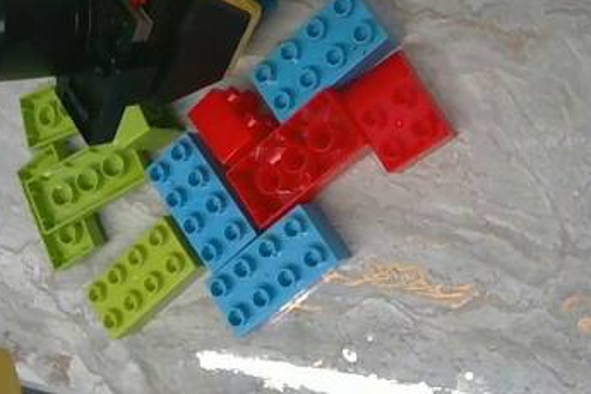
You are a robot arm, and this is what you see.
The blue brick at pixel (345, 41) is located 21.8 cm from the end effector's fingertips.
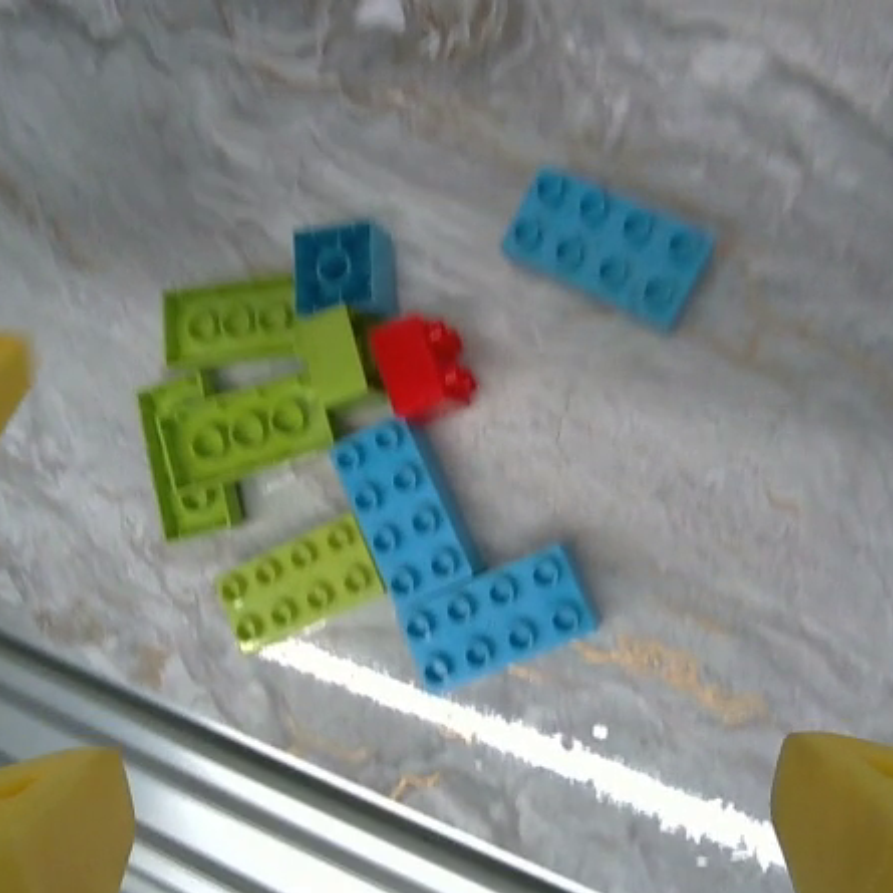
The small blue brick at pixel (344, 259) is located 22.6 cm from the end effector's fingertips.
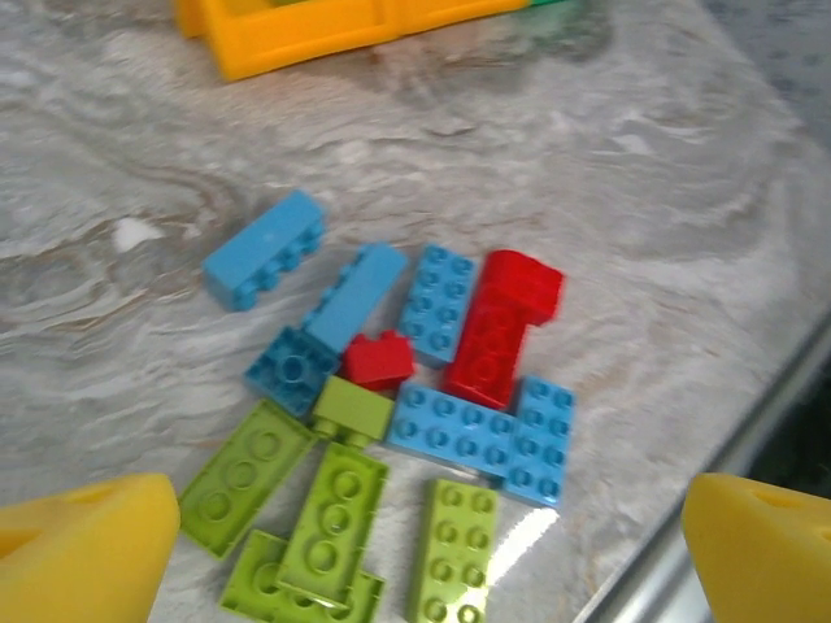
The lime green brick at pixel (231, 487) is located 15.7 cm from the end effector's fingertips.
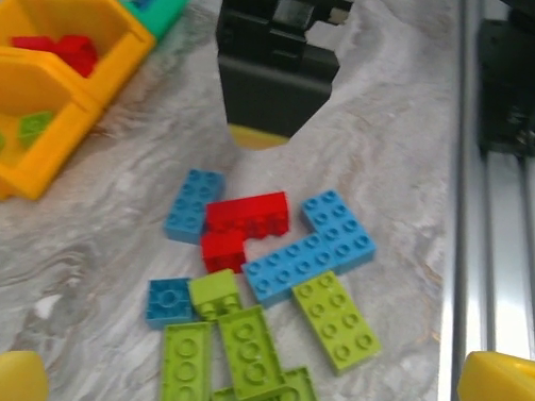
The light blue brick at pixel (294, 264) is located 21.4 cm from the end effector's fingertips.
